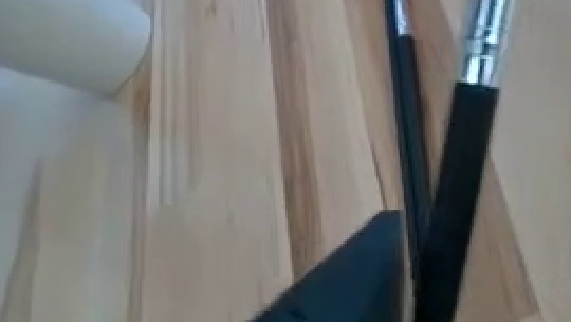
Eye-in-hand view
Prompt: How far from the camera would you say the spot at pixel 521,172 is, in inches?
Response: Approximately 7.8 in

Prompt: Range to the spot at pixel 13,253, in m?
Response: Approximately 0.431 m

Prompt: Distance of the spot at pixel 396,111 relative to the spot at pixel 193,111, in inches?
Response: Approximately 5.3 in

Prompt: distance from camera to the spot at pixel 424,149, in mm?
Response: Approximately 229 mm

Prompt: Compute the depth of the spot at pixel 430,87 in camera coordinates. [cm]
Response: Approximately 23.8 cm

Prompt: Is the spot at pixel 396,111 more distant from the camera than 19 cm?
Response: Yes

